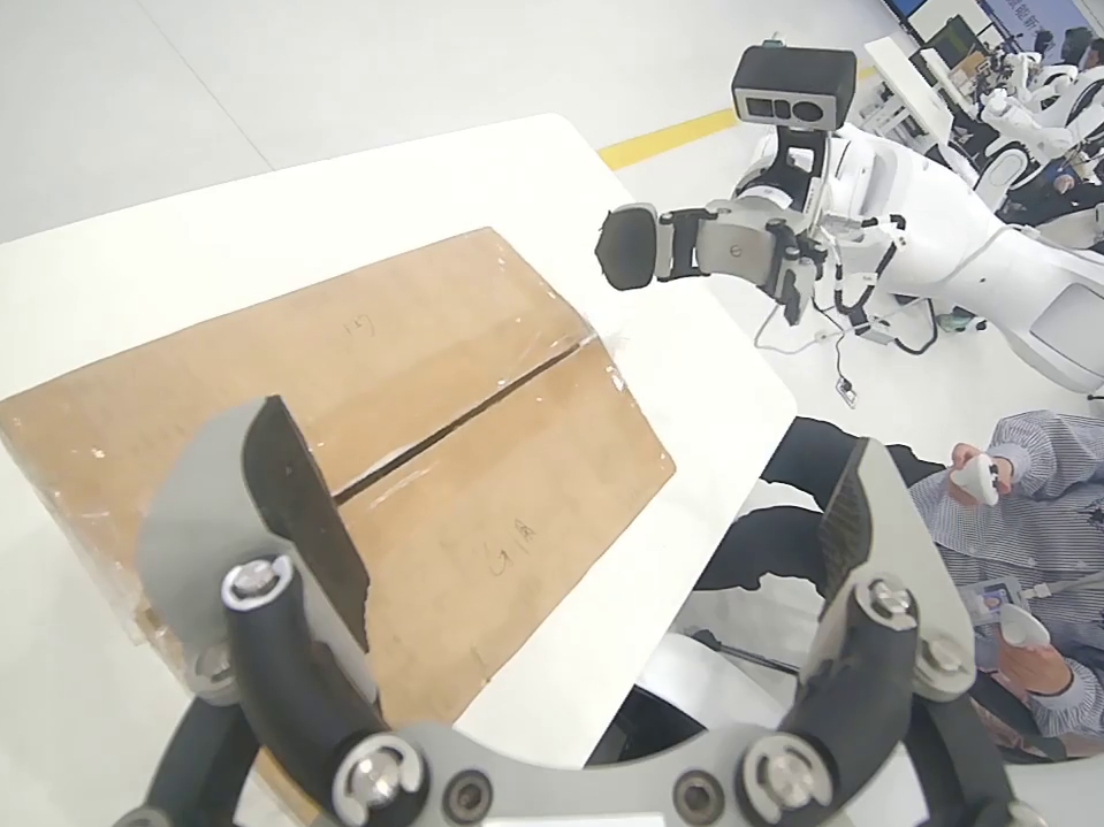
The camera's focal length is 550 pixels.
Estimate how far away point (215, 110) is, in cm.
120.4
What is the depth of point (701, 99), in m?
2.80
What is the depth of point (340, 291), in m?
0.33
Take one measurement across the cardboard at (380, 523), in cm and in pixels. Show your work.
Physical size ≈ 23.7 cm
Endpoints: (252, 307), (478, 689)
Size in pixels = √((478 - 252)² + (689 - 307)²) = 444 px
